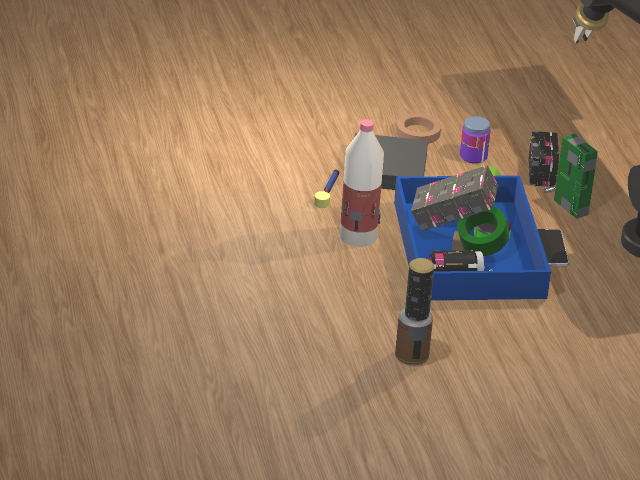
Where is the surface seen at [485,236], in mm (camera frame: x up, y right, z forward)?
(8, 379, 4849)

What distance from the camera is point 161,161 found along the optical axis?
5.20 metres

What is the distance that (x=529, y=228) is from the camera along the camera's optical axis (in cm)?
495.4

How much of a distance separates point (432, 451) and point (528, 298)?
23.61 inches

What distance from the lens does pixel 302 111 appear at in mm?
5431

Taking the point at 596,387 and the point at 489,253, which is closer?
the point at 596,387

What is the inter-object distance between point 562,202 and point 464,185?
1.156 ft

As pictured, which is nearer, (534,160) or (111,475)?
(111,475)

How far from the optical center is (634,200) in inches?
193.99

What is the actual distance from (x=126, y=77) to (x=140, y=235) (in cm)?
73.0

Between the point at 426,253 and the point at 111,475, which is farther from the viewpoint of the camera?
the point at 426,253

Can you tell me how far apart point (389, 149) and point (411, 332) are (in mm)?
815

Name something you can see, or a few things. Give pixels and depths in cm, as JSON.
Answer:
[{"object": "box", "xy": [454, 198], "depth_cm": 485.5}, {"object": "bottle", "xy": [362, 188], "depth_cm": 484.8}]

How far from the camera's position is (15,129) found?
5.29 meters

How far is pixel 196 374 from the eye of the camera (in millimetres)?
4511

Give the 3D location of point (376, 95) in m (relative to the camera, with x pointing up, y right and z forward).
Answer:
(0.376, 0.147, 5.518)

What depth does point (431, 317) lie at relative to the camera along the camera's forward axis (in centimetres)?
454.0

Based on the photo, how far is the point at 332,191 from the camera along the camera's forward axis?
5.13 meters
